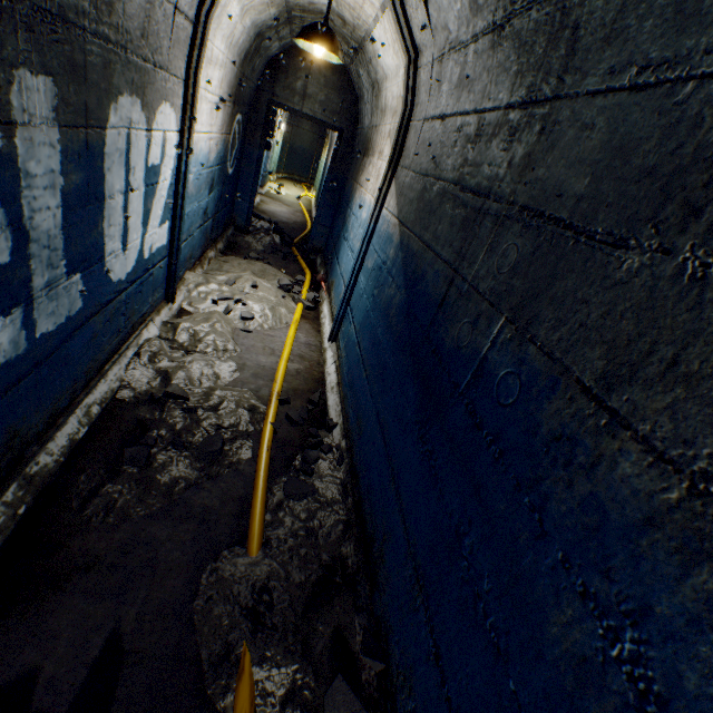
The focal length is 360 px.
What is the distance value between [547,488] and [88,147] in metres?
2.26

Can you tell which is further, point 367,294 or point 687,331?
point 367,294

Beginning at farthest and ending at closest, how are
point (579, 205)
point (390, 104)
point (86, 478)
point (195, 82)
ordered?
point (390, 104) > point (195, 82) > point (86, 478) > point (579, 205)

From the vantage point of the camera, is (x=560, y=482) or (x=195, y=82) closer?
(x=560, y=482)

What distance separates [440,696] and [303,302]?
13.5ft

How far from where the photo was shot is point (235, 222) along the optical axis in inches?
252

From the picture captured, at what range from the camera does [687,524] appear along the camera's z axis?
63 centimetres

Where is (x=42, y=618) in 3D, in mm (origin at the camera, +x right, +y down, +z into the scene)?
(-1218, 1019, 1385)

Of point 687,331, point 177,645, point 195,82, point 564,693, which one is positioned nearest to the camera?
point 687,331

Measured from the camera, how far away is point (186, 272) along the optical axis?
397 centimetres

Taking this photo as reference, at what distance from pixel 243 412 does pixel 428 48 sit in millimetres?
2849

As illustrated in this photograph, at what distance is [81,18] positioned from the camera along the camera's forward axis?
1.38 m

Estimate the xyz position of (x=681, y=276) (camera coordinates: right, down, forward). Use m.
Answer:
(0.66, -0.16, 0.73)

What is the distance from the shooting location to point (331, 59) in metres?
3.32

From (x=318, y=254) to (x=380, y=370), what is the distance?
201 inches

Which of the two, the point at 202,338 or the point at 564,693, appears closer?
the point at 564,693

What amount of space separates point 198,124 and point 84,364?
2369 millimetres

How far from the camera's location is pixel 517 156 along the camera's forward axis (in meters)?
1.38

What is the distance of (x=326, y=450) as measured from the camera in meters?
2.55

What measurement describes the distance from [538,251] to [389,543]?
54.4 inches

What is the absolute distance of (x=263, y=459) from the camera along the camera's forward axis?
232 cm

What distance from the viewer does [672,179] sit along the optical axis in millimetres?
789

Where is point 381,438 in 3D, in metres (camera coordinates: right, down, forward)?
(0.14, 0.47, 2.03)
